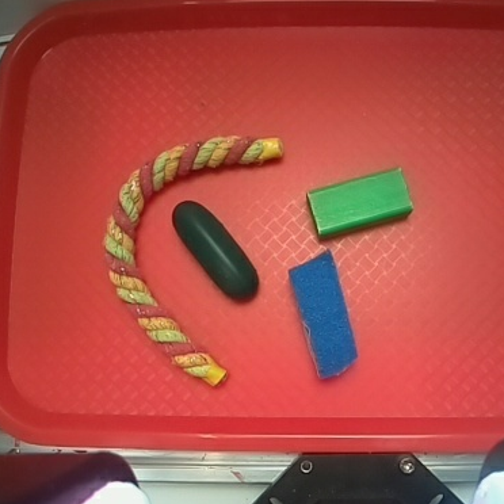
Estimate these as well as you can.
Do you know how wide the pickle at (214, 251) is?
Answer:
2.5 centimeters
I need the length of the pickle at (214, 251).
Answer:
7.3 centimeters
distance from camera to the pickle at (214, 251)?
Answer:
26.9 centimeters
